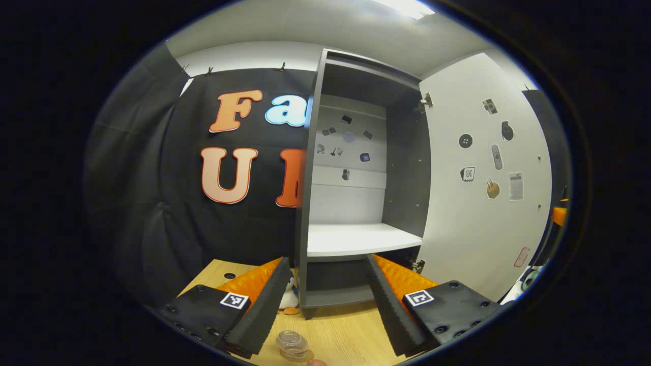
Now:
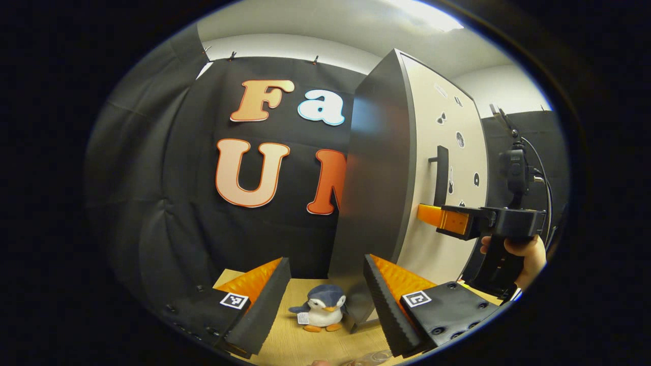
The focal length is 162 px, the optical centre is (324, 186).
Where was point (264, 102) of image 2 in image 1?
[236, 113]
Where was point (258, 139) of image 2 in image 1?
[232, 145]
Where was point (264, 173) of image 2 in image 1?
[238, 174]
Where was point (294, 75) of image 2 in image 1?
[263, 84]
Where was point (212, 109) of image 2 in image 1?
[195, 122]
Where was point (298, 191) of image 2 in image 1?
[267, 188]
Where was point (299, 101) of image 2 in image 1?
[267, 108]
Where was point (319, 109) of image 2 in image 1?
[284, 113]
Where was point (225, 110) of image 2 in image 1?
[205, 123]
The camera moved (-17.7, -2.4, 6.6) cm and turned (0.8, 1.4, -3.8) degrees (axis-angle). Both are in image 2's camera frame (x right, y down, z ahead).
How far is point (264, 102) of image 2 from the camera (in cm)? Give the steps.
In image 1: (236, 113)
Lens distortion: too large to triangulate
Depth by eye ≈ 63.6 cm
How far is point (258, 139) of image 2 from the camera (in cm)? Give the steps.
In image 1: (232, 145)
Lens distortion: too large to triangulate
Depth by eye ≈ 62.3 cm
